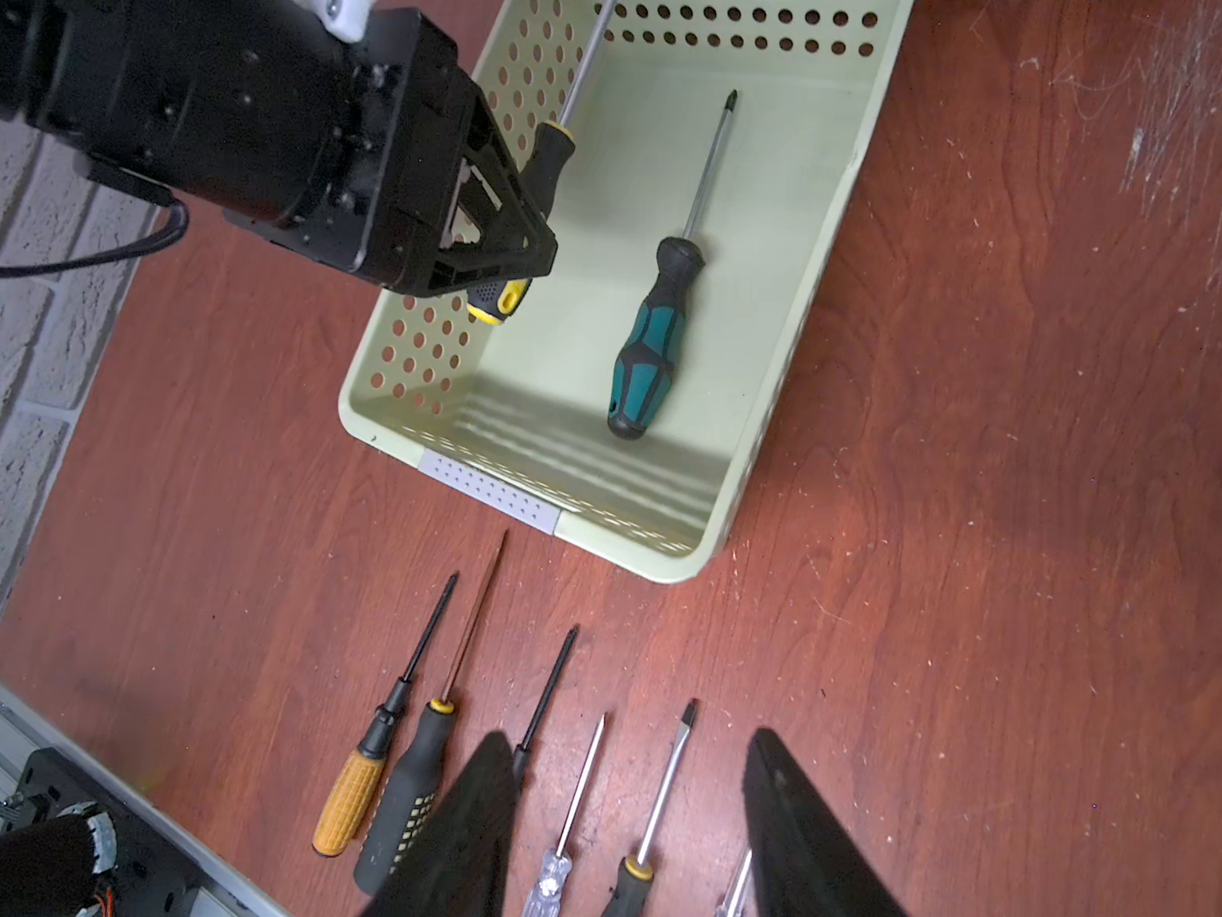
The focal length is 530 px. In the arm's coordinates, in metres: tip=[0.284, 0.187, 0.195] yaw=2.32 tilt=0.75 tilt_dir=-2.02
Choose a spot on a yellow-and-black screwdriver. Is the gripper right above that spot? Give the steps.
Yellow-and-black screwdriver: pixel (352, 791)
Spot straight below the gripper: (747, 647)
Error right in the picture ≈ -0.229 m
Error up in the picture ≈ -0.080 m
Picture right, in the arm's axes = (cos(yaw), sin(yaw)) = (cos(2.32), sin(2.32)) = (-0.681, 0.732)
Picture up, in the arm's axes = (-sin(yaw), cos(yaw)) = (-0.732, -0.681)
Move = error right × picture right + error up × picture up = -0.229 × (-0.681, 0.732) + (-0.080) × (-0.732, -0.681) = (0.215, -0.113) m
Goal = tip + move = (0.284, 0.187) + (0.215, -0.113) = (0.499, 0.074) m
Length of the move = √(0.215² + (-0.113)²) = 0.243 m
Lined up (within 0.02 m)? 0.243 ≥ 0.02, so no
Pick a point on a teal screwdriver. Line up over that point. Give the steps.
Teal screwdriver: pixel (645, 360)
Spot straight below the gripper: (747, 647)
Error right in the picture ≈ -0.042 m
Error up in the picture ≈ 0.136 m
Picture right, in the arm's axes = (cos(yaw), sin(yaw)) = (cos(2.32), sin(2.32)) = (-0.681, 0.732)
Picture up, in the arm's axes = (-sin(yaw), cos(yaw)) = (-0.732, -0.681)
Move = error right × picture right + error up × picture up = -0.042 × (-0.681, 0.732) + 0.136 × (-0.732, -0.681) = (-0.071, -0.123) m
Goal = tip + move = (0.284, 0.187) + (-0.071, -0.123) = (0.213, 0.064) m
Length of the move = √((-0.071)² + (-0.123)²) = 0.142 m
Lined up before moving (within 0.02 m)? 0.142 ≥ 0.02, so no
